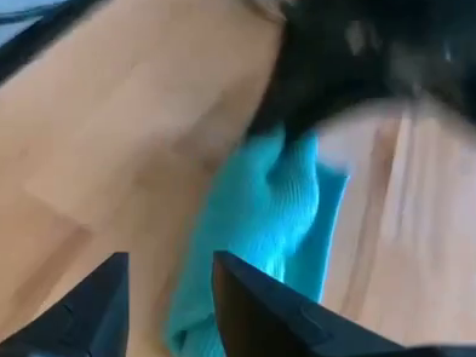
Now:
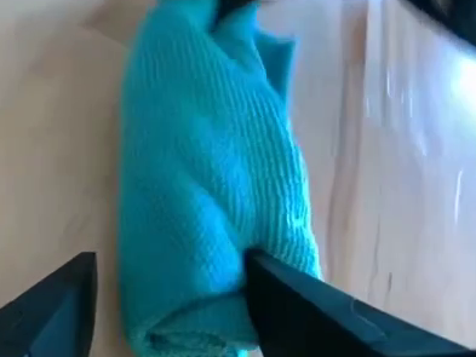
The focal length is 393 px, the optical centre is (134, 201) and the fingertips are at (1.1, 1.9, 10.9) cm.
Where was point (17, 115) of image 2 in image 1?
[126, 215]
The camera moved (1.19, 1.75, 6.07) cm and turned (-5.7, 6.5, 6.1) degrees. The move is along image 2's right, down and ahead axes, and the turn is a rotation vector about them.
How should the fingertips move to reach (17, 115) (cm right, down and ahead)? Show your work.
In image 1: (126, 215)
Lens distortion: small
With the camera's turn undone = (126, 215) rotated by (5.7, -6.5, -6.1) degrees = (81, 179)
Parallax in x = 81 - 17 = 64 px
Pixels from centre = 81 - 134 = -53 px
Depth = (focal length * move right - pixels from centre * move ahead) / parallax = (393 * 1.19 - (-53) * 6.07) / 64 = (467.67 - (-321.71)) / 64 = 789.38 / 64 = 12.3 cm
Right of the camera = (x - centre x) * depth / focal length = (17 - 134) * 12.3 / 393 = -3.7 cm
Down from the camera = (y - centre y) * depth / focal length = (115 - 201) * 12.3 / 393 = -2.7 cm
Offset = (right, down, depth) - fingertips = (-3.7, -2.7, 12.3) - (1.1, 1.9, 10.9) = (-4.8, -4.6, 1.4) cm
Would the fingertips close on that exact spot? no
